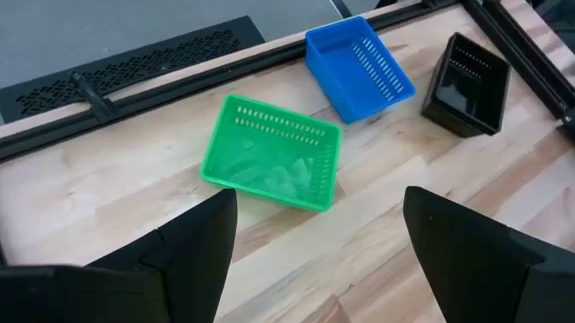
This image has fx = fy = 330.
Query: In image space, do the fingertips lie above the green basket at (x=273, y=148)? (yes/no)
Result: no
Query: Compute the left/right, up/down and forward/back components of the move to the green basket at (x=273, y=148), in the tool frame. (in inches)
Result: left 1.4 inches, down 4.0 inches and forward 12.9 inches
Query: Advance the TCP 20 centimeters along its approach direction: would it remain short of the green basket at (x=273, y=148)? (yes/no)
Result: yes
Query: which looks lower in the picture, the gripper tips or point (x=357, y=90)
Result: the gripper tips
